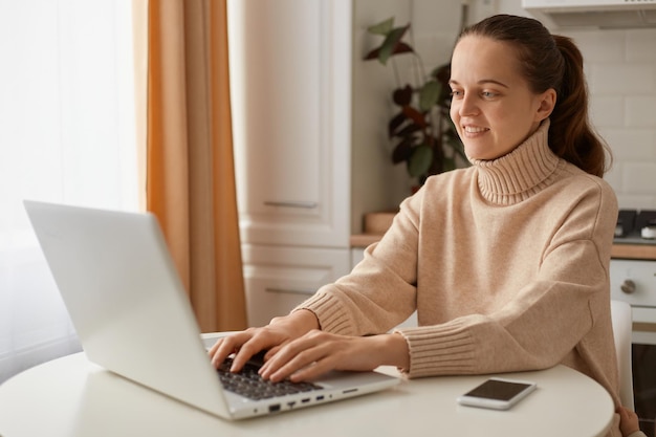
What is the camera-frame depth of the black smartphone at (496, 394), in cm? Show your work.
Edges: (458, 401), (536, 385)
Physical size parallel to the image plane ≈ 9.9 cm
Size in the image = √((536 − 458)² + (401 − 385)²) = 80 px
Focal length ≈ 910 px
Depth = focal length × physical size / size in the image = 910 × 9.9 / 80 = 112.6 cm
